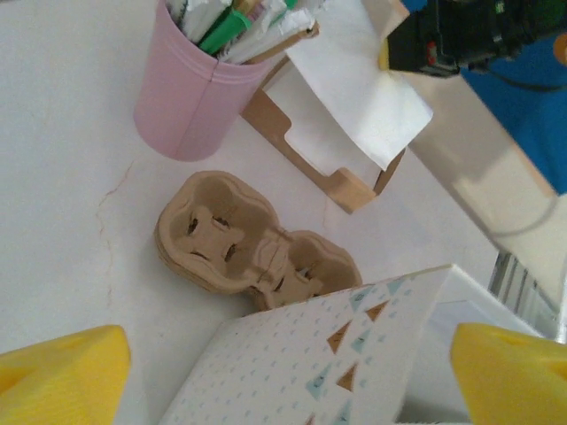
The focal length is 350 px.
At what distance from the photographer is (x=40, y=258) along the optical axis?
0.969 ft

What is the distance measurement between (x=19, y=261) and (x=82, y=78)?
0.20 metres

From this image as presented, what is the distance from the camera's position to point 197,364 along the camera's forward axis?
1.035 ft

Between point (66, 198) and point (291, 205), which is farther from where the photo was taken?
point (291, 205)

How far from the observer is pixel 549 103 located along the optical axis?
50.0 cm

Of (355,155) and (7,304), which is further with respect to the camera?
(355,155)

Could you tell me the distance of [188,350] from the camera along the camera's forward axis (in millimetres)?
325

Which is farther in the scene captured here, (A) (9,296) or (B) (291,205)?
(B) (291,205)

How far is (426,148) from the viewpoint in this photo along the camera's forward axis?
0.65 metres

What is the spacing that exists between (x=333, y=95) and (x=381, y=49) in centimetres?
7.1

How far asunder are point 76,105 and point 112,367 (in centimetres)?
35.5

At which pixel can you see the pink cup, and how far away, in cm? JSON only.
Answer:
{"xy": [190, 106], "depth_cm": 31.5}

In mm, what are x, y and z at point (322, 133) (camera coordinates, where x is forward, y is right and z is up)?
(489, 55, 110)

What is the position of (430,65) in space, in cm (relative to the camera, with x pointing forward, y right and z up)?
(32.9, 13.9, 13.9)

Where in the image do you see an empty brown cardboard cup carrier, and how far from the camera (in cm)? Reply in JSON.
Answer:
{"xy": [239, 239], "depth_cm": 36.8}

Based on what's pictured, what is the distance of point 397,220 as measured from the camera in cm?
53.5

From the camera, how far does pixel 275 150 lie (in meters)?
0.47

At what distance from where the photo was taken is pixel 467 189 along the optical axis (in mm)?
644

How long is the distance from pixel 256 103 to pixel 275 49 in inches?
6.69
